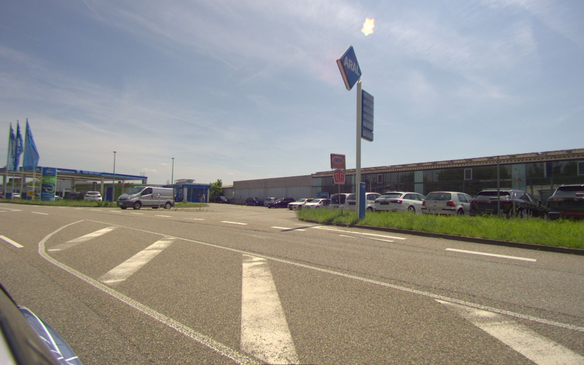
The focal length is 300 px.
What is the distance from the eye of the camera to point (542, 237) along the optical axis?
7233 mm

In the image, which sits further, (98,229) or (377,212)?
(377,212)

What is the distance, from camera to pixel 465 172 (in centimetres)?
2703

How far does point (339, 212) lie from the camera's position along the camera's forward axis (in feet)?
44.5

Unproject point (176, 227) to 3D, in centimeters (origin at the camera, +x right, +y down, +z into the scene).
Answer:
(-386, 158, 1060)

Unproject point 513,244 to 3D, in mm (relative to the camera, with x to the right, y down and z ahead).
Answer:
(5490, 1488, 7356)

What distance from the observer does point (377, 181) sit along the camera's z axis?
131 ft

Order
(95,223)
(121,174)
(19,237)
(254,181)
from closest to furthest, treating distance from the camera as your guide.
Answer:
(19,237)
(95,223)
(254,181)
(121,174)

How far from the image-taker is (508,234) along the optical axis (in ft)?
25.5

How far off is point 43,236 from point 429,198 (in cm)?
1504

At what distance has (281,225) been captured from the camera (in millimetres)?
11083

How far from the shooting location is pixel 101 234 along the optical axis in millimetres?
9432

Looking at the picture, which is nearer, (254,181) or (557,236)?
(557,236)

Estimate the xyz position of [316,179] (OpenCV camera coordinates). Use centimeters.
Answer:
(404, -19, 4279)

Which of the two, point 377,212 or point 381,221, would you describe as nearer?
point 381,221

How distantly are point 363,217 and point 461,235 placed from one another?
147 inches

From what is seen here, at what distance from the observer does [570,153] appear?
79.8ft

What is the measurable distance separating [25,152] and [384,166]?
43327mm

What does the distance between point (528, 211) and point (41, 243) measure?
1483cm

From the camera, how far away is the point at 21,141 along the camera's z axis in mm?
38371

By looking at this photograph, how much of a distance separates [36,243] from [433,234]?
1080 centimetres

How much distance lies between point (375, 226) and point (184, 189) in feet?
187

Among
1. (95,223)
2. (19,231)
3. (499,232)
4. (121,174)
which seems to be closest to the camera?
(499,232)
